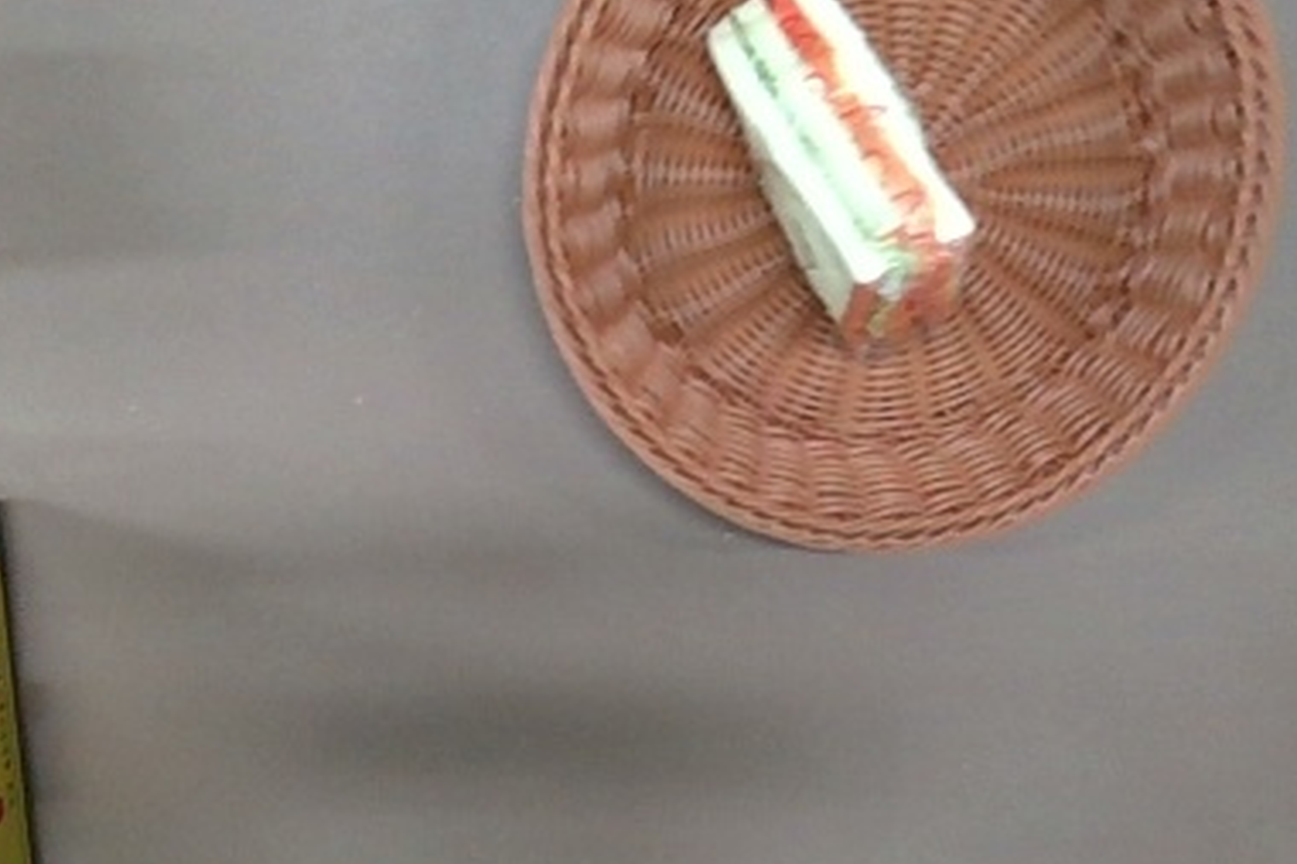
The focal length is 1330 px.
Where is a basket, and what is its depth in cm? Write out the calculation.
Position in the image: (643, 346)
Endpoints: (527, 157), (1281, 157)
Size in pixels = 1281 - 527 = 754 px
Real size ~ 29.2 cm
Depth = focal length * real size / size in pixels = 1330 * 29.2 / 754 = 51.5 cm
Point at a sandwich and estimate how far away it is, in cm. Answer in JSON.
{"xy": [841, 158], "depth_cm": 46.7}
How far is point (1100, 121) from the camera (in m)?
0.547
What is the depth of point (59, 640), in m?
0.638
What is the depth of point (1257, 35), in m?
0.495
